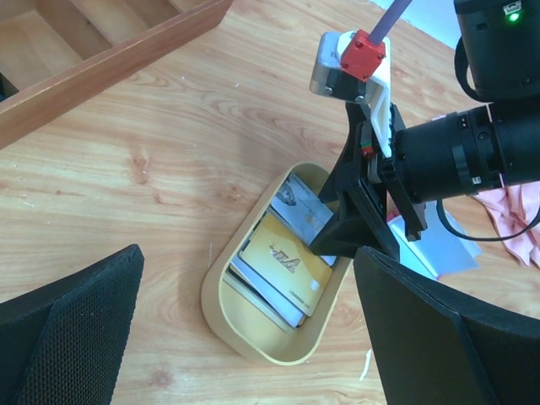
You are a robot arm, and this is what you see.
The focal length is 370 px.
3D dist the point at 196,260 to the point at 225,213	5.5cm
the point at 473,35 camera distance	20.6cm
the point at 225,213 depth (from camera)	34.1cm
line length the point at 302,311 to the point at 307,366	5.3cm
